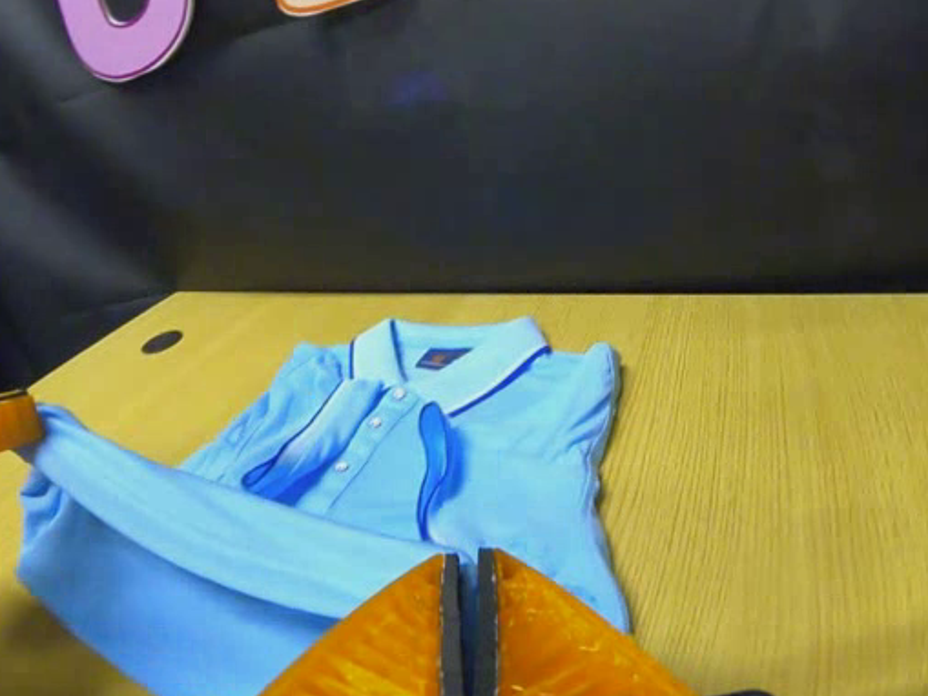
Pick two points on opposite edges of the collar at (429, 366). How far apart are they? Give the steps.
True size: about 14.3 cm
Opposite edges: (350, 368), (524, 365)
Size in the image = sqrt((524 - 350)^2 + (368 - 365)^2) = 174 px
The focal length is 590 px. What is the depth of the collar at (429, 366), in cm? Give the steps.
Depth = focal length * true size / size in the image = 590 * 14.3 / 174 = 48.5 cm
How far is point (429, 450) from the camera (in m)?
0.349
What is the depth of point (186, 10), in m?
0.481
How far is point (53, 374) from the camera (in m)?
0.578
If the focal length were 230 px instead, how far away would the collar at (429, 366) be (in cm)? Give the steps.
Depth = focal length * true size / size in the image = 230 * 14.3 / 174 = 18.9 cm
